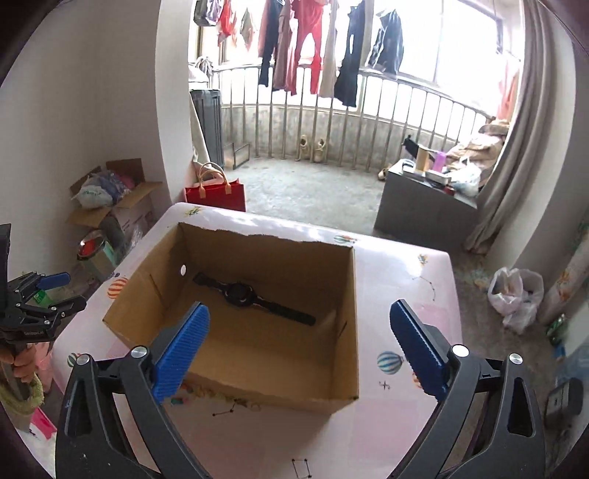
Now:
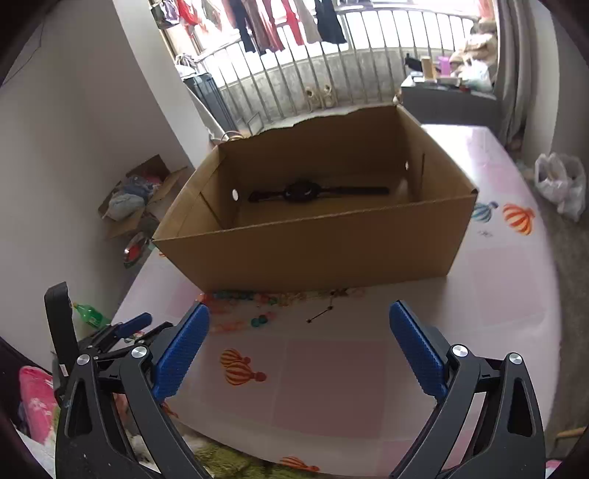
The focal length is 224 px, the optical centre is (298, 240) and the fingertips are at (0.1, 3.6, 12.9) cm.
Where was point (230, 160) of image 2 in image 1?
[185, 241]
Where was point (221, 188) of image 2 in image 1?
[170, 266]
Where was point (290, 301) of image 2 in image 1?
[203, 395]
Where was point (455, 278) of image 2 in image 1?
[338, 419]
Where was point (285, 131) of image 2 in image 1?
[241, 237]
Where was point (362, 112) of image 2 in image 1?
[315, 246]
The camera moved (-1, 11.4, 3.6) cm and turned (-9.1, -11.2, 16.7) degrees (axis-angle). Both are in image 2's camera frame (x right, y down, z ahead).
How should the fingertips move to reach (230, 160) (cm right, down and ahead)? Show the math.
Match in image 1: (185, 241)
Lens distortion: too large to triangulate
Estimated depth ≈ 31.8 cm
Right of the camera ≈ -10.4 cm
Down from the camera ≈ -12.2 cm
From the fingertips = (right, down, depth) - fingertips = (-10.4, -12.2, 31.8) - (0.1, 3.6, 12.9) = (-10.5, -15.8, 18.9) cm
Between the fingers? no
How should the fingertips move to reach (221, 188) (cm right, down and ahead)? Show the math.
Match in image 1: (170, 266)
Lens distortion: too large to triangulate
Estimated depth ≈ 30.5 cm
Right of the camera ≈ -11.2 cm
Down from the camera ≈ -7.5 cm
From the fingertips = (right, down, depth) - fingertips = (-11.2, -7.5, 30.5) - (0.1, 3.6, 12.9) = (-11.3, -11.1, 17.6) cm
Between the fingers? no
